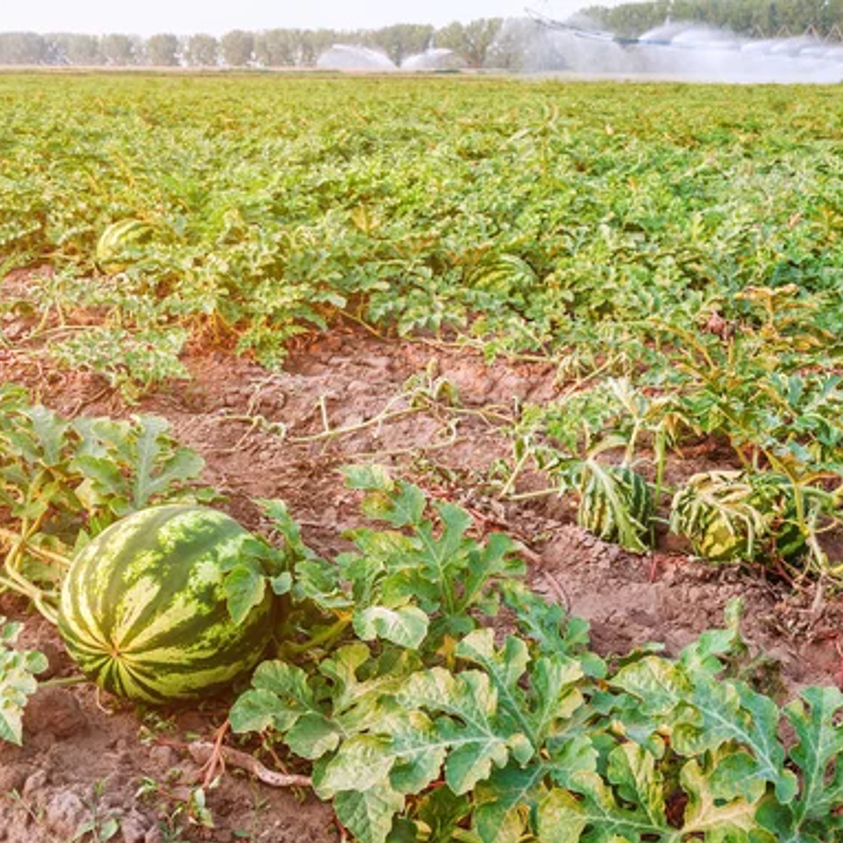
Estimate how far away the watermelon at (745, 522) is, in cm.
265.2
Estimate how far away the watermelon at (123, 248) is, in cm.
496.5
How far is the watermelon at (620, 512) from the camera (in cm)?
275.0
